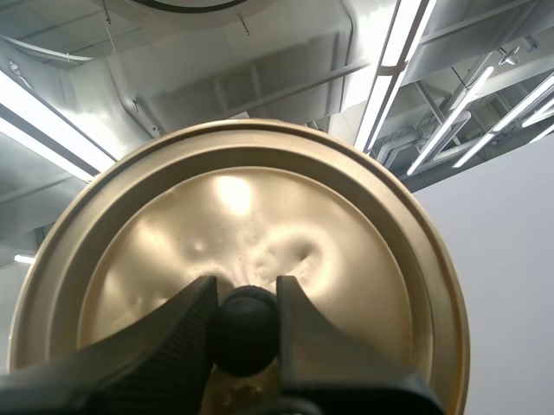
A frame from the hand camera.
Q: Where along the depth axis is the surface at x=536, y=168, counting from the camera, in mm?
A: Its depth is about 354 mm.
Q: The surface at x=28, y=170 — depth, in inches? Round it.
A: 72 in from the camera.
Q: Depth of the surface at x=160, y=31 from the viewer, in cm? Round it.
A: 134 cm, roughly.
